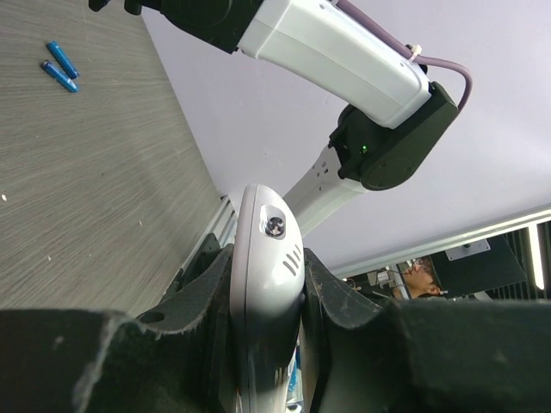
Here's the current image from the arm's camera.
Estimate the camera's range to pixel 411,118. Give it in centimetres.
31.6
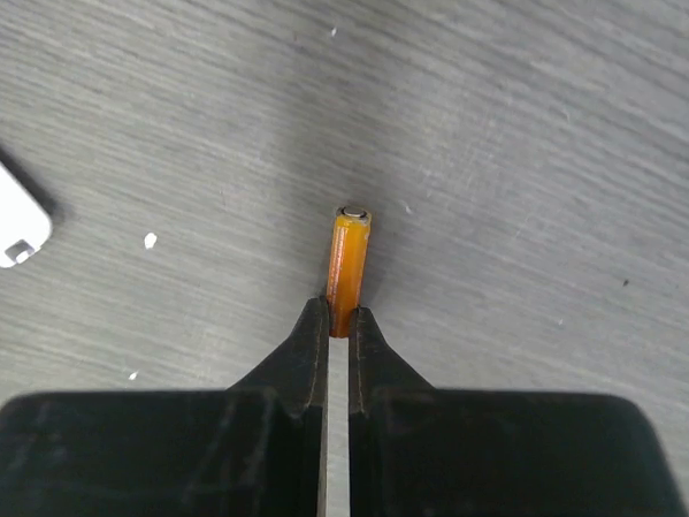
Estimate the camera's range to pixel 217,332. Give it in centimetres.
16.2
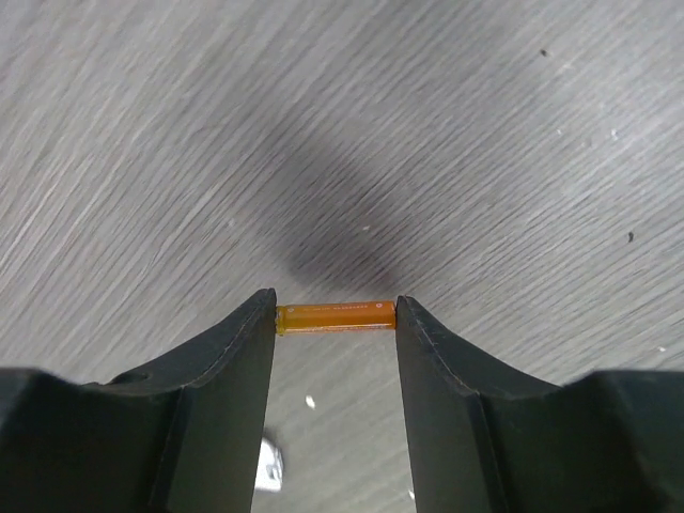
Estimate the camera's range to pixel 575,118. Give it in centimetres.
13.0
